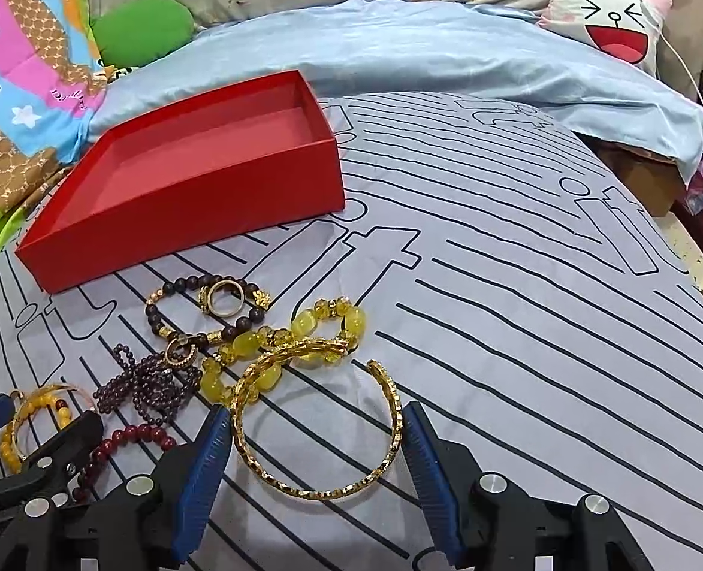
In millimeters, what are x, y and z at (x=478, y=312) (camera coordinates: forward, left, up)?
(172, -61, -12)

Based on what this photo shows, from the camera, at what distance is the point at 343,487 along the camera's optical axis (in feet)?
0.398

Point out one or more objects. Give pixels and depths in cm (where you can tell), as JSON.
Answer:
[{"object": "laughing-face pillow", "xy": [609, 21]}, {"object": "open gold cuff", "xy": [320, 428], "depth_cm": 14.2}, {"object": "pale blue sheet", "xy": [434, 48], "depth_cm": 48.2}]

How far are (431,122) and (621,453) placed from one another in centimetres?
31.5

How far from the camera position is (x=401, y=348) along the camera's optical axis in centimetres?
16.4

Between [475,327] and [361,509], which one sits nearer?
[361,509]

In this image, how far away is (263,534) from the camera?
11.2 centimetres

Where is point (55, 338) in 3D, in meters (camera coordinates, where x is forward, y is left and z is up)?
(0.190, 0.199, -0.031)

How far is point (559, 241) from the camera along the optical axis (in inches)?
7.89

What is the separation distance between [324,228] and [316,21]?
91.0cm

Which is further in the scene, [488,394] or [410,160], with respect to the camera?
[410,160]

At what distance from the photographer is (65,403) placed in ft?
0.499

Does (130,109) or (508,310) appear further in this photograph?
(130,109)

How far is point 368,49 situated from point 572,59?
0.391m

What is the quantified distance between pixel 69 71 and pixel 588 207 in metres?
0.967

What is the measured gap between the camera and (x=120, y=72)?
2.601 feet

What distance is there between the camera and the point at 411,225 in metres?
0.222

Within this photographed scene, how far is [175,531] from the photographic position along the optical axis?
56mm
